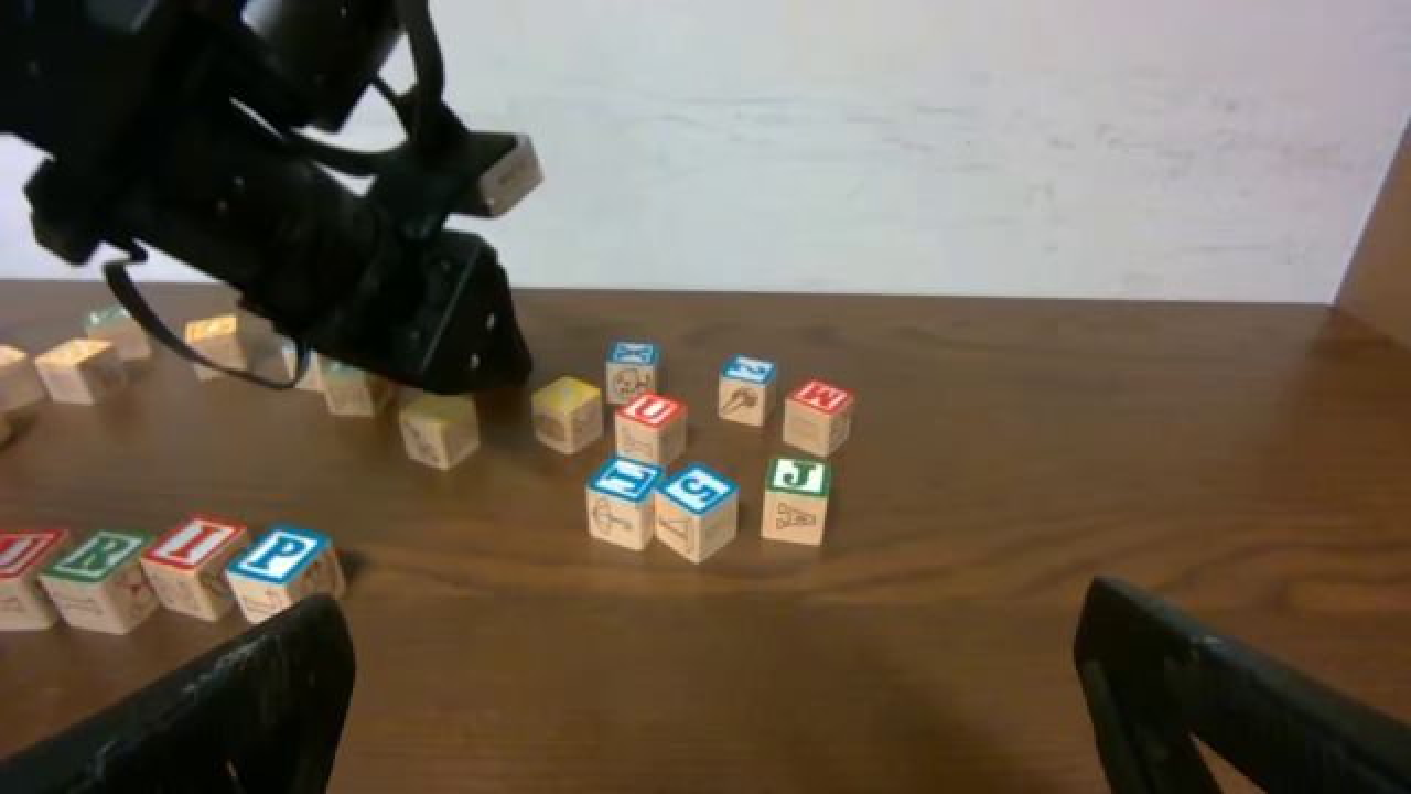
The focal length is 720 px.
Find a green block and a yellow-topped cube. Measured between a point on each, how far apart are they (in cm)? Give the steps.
Green block: pixel (796, 475), depth ≈ 35.4 cm
Yellow-topped cube: pixel (569, 398), depth ≈ 41.1 cm
Difference in the image plane ≈ 12.8 cm
Depth difference = 41.1 − 35.4 = 5.7 cm
Total distance = √(difference in the image plane² + depth difference²) = √(12.8² + 5.7²) = 14.0 cm
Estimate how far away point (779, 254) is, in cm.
61.4
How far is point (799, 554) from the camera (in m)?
0.350
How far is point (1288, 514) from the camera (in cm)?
38.3
